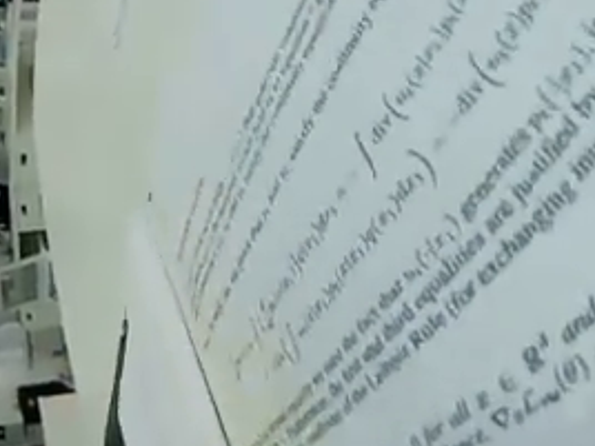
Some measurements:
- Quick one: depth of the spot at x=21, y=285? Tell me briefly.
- I'd estimate 2.72m.
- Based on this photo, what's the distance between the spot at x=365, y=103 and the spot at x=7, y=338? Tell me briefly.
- About 3.93m apart.
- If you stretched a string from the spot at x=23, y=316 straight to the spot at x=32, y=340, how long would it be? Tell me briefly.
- ~0.49m
